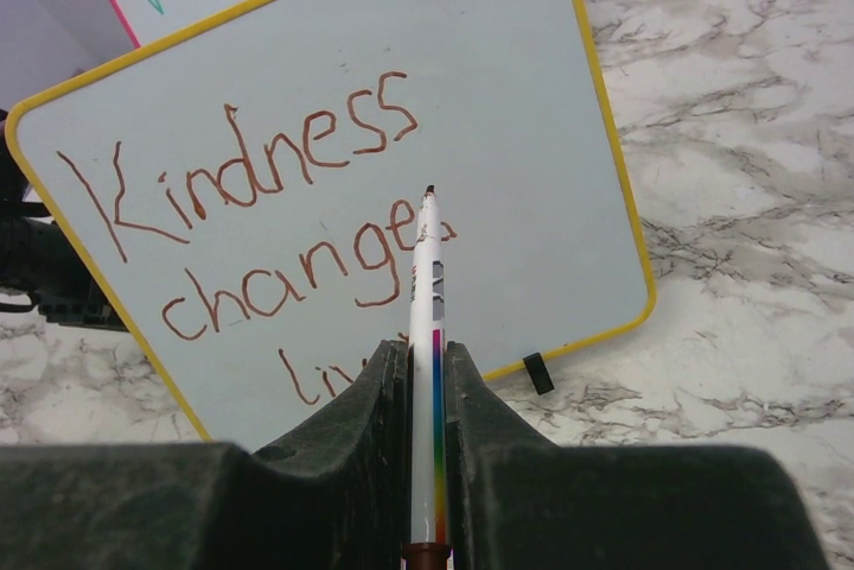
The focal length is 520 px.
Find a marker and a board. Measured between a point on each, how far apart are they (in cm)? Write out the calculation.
Marker: pixel (427, 517), depth ≈ 10.3 cm
Board: pixel (231, 159), depth ≈ 31.3 cm
Offset in the image plane ≈ 17.9 cm
Depth offset = 31.3 - 10.3 = 21.0 cm
Distance = sqrt(offset in the image plane^2 + depth offset^2) = sqrt(17.9^2 + 21.0^2) = 27.6 cm
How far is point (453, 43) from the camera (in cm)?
29.5
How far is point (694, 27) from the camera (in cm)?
52.7
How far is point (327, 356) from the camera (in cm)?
36.4
